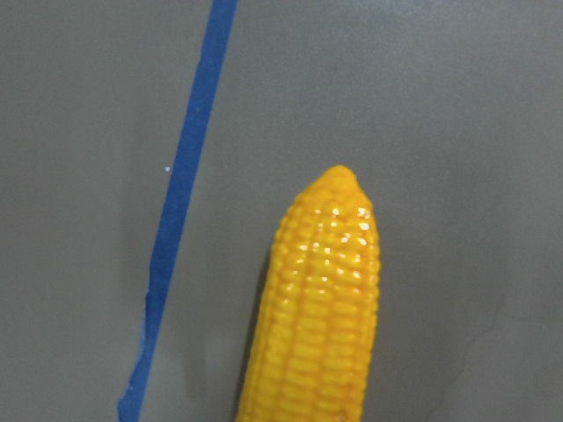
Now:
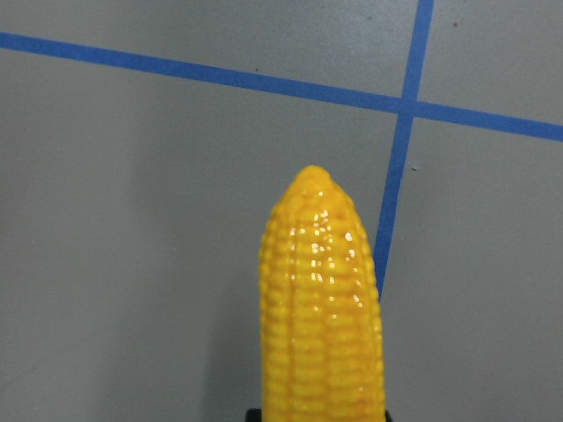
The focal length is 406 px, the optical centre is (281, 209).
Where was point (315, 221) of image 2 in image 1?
moved
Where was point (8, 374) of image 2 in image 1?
out of view
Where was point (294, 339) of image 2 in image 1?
moved
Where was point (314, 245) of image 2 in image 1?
moved
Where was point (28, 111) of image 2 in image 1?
out of view
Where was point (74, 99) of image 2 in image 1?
out of view
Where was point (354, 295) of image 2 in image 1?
moved
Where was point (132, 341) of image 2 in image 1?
out of view
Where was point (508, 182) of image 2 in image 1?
out of view
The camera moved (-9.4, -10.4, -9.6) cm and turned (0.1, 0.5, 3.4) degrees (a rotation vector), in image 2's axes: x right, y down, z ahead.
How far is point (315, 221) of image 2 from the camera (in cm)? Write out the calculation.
Match in image 1: it moved, so can't triangulate
Depth: about 12.9 cm
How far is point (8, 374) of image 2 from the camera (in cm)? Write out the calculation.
Match in image 1: out of view, so can't triangulate
Depth: about 26.6 cm
